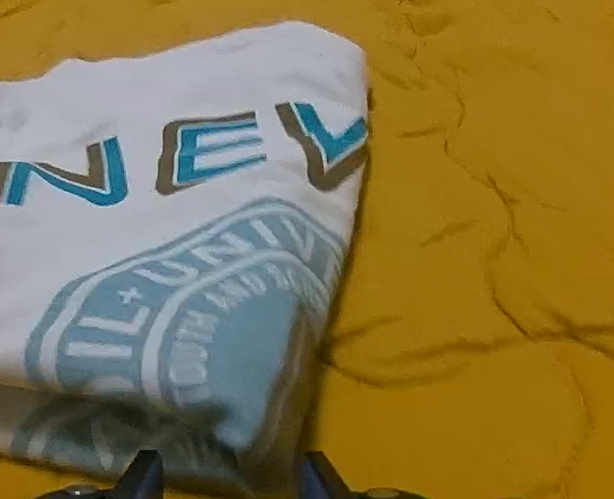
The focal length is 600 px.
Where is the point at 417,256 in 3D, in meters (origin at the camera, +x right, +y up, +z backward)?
(0.048, -0.002, -0.255)

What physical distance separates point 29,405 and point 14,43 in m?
0.52

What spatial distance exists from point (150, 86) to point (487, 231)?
0.21 meters

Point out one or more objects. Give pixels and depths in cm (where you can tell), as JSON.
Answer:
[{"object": "bedspread", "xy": [559, 183], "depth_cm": 28.6}, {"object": "T-shirt", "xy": [120, 231]}]

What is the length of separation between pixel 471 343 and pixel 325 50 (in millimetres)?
220

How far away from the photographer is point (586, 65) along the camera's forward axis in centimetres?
38.9

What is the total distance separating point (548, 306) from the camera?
0.739 ft

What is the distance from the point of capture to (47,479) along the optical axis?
17.9cm

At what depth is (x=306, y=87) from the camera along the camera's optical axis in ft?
1.07

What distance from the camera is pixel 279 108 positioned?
1.003 feet

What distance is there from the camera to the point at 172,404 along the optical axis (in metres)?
0.14

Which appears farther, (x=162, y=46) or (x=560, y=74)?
(x=162, y=46)

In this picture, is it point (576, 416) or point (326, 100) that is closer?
point (576, 416)

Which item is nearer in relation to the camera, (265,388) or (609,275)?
(265,388)

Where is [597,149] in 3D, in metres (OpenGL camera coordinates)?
(0.165, 0.060, -0.308)

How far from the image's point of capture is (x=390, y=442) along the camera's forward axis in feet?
0.61

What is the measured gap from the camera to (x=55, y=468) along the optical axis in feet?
0.59

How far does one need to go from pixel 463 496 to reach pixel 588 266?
123 millimetres
